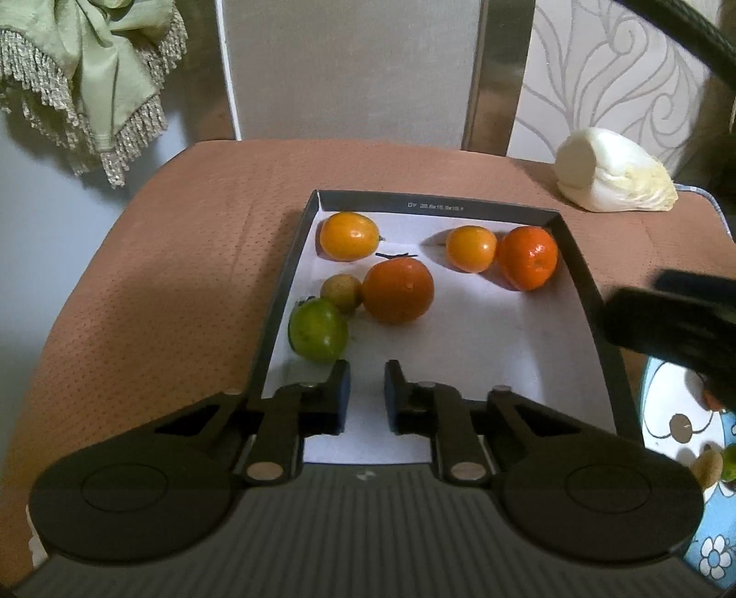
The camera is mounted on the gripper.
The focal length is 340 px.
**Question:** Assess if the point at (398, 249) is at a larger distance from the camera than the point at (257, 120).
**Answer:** no

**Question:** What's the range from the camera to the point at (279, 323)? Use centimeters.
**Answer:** 16.4 cm

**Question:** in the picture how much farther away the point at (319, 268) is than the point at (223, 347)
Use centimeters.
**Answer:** 3.6 cm

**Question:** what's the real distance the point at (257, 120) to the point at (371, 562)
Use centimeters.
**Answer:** 42.4 cm

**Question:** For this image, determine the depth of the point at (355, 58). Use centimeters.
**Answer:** 31.1 cm

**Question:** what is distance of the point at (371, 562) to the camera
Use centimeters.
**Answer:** 3.8 cm

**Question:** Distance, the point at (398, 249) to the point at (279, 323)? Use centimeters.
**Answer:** 10.2 cm

